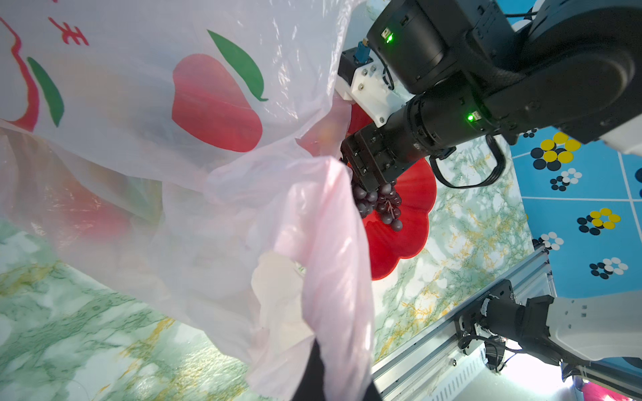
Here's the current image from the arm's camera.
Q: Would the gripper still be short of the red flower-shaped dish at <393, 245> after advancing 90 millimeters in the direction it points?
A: yes
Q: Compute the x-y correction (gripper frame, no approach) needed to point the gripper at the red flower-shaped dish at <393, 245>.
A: 98 millimeters to the right, then 147 millimeters down
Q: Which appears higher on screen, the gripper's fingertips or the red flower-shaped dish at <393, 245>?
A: the red flower-shaped dish at <393, 245>
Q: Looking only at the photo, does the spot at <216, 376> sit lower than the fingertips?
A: yes
